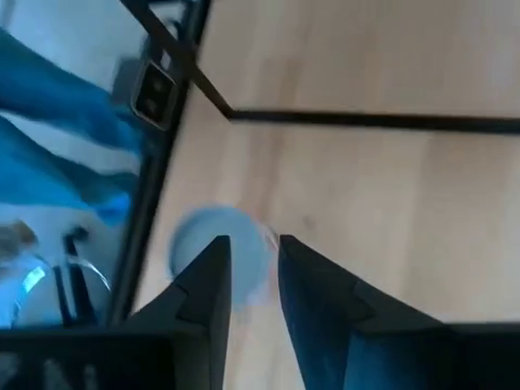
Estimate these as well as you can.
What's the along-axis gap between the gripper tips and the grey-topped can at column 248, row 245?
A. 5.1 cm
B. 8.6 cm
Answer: B
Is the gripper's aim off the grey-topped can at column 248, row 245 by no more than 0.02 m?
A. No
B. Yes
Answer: A
